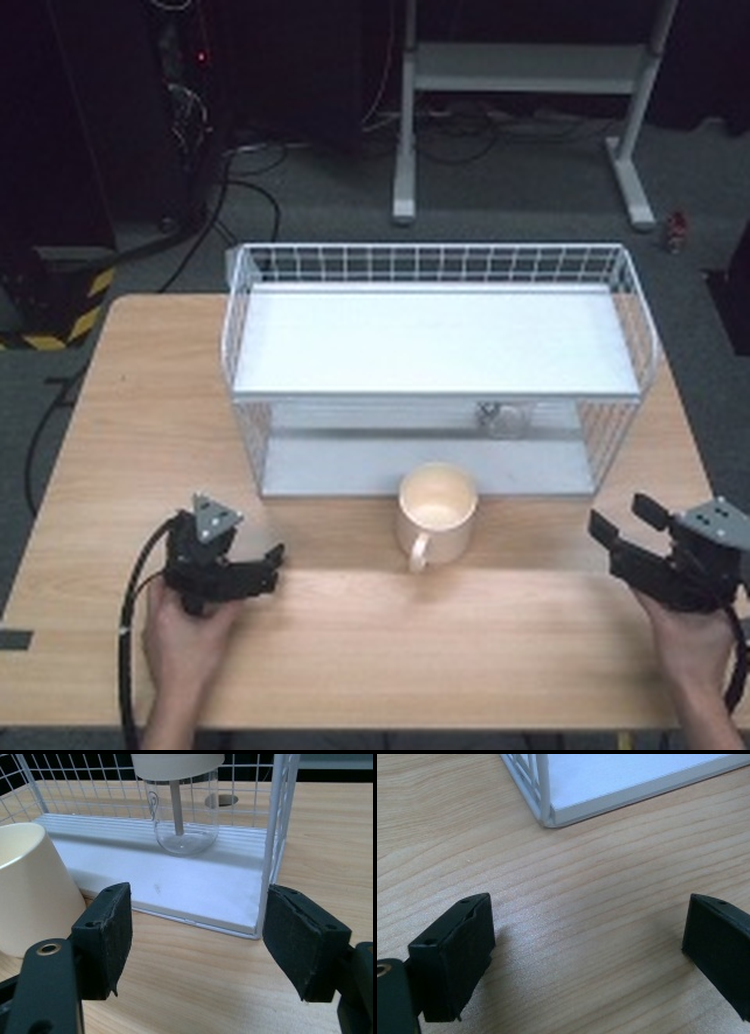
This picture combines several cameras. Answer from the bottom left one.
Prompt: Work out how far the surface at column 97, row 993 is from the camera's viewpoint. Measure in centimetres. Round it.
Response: 7

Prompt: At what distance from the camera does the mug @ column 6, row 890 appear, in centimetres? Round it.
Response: 17

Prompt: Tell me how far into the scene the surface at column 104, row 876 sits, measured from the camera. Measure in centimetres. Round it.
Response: 27

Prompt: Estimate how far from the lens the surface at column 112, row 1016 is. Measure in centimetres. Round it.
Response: 17

